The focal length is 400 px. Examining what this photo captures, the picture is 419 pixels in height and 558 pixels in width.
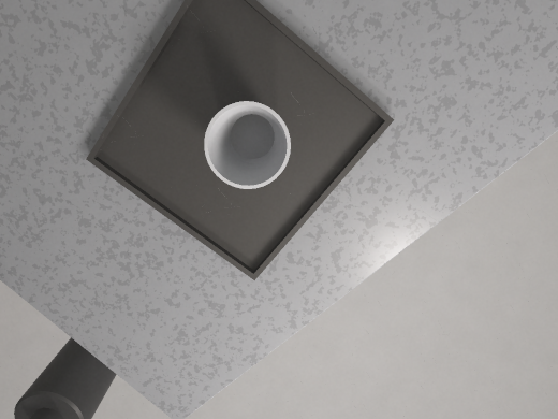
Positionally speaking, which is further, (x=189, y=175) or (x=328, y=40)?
(x=189, y=175)

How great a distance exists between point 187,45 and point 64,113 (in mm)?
140

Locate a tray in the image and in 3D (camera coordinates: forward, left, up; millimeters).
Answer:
(214, 74), at (377, 61, 126)

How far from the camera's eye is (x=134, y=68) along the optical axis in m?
0.38

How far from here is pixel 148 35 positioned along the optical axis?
369 millimetres

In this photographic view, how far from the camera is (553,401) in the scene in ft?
5.39

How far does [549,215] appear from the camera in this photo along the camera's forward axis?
1421 millimetres

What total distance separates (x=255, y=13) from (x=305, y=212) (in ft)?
0.62

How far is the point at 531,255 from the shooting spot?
146.2 cm

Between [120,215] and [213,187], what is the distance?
106 mm

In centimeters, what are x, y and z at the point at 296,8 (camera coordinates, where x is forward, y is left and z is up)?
(36.5, -1.5, 17.9)

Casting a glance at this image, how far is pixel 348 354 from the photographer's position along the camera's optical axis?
62.09 inches

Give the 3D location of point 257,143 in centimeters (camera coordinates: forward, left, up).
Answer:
(39.1, 2.2, 6.4)

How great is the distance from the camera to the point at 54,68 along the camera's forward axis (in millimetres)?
376

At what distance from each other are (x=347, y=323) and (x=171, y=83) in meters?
1.34

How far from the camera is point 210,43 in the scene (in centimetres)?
36.9

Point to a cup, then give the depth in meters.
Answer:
[247,145], 0.391 meters
